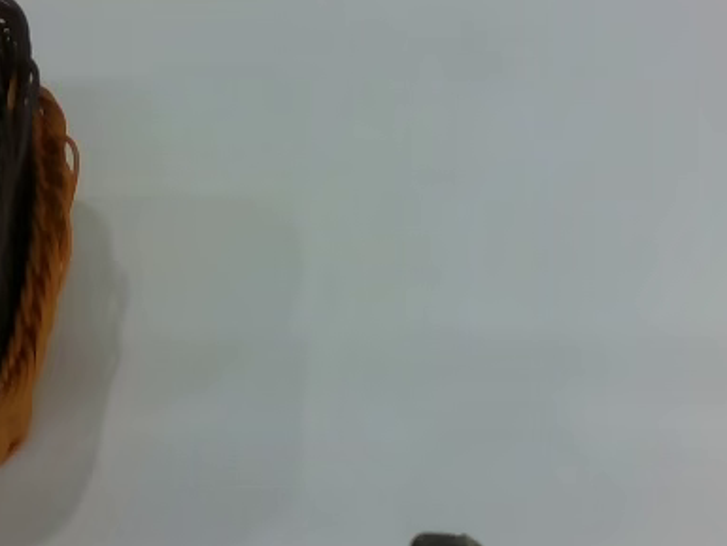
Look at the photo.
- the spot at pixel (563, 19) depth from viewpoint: 67.5 centimetres
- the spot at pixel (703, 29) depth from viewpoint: 67.3 centimetres
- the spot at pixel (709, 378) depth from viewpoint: 54.4 centimetres
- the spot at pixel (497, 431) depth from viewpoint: 52.6 centimetres
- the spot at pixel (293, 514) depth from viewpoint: 50.1 centimetres
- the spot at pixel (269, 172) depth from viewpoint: 60.9 centimetres
